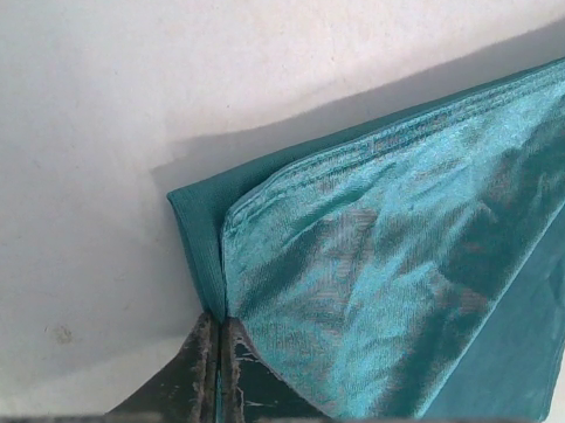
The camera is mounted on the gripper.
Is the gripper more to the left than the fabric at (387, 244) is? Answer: yes
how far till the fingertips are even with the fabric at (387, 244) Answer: about 0.04 meters
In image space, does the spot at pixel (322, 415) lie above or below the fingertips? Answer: below
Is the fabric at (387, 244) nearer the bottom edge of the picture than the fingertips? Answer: no
